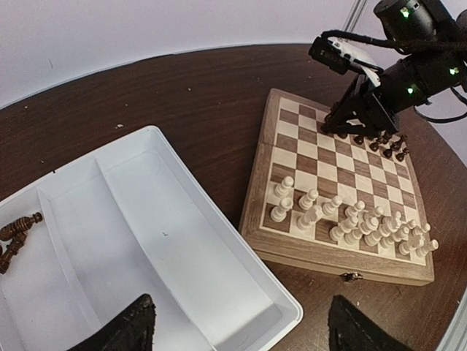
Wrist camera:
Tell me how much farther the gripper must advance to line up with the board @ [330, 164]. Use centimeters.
24.6 centimetres

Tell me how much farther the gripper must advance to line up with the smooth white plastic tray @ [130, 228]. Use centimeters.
13.9 centimetres

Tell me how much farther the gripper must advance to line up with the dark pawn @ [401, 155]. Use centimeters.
29.4 centimetres

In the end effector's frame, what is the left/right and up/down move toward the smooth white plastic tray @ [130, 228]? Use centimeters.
12.2 centimetres left / 6.0 centimetres down

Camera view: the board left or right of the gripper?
right

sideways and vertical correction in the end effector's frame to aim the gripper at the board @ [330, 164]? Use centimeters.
12.2 centimetres right / 2.4 centimetres down

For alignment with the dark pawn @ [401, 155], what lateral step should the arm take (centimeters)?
27.9 centimetres right

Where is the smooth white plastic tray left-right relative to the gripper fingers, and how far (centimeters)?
12.2 centimetres left

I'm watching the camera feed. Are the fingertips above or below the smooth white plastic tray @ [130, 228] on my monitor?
below

